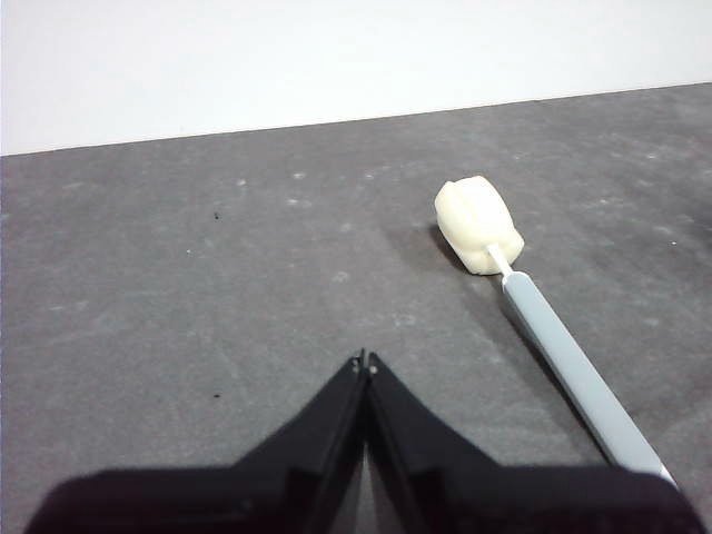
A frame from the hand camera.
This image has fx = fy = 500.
**Depth reading at the spot at pixel x=139, y=313 in meters?**
0.362 m from the camera.

**So how far is the spot at pixel x=264, y=47 from the spot at pixel x=20, y=241 in meters?**
Just about 0.383 m.

**Distance of the spot at pixel x=139, y=313 relative to the spot at pixel x=67, y=174 in meters?**
Around 0.337 m.

**In this photo, does the spot at pixel x=20, y=241 lie less than 0.7 m from the point the shot was taken from?**
Yes

